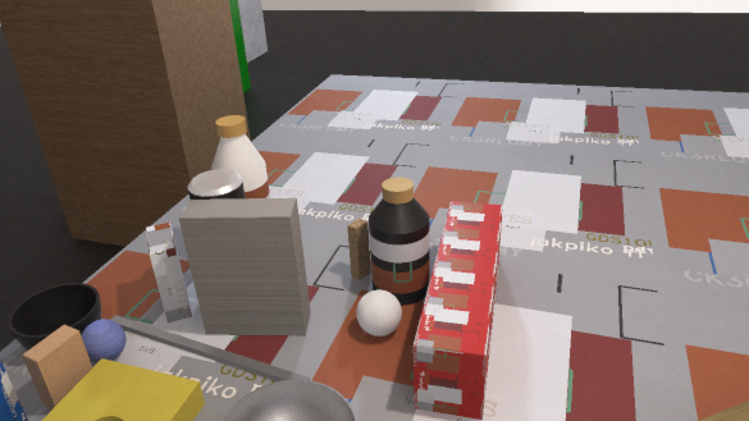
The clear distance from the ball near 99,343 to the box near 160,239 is 4 centimeters.
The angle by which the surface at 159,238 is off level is 0°.
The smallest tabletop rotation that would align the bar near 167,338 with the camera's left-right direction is 24°.
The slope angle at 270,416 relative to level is 53°.
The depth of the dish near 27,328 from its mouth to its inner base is 3 centimeters.
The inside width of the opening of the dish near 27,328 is 8 centimeters.
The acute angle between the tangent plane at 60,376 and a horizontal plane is 90°.
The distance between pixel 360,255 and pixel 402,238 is 8 centimeters.
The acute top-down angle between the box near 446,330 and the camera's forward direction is 15°.
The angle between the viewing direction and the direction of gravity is 60°.
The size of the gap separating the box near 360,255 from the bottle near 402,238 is 1 centimeter.
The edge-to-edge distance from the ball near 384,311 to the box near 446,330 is 3 centimeters.
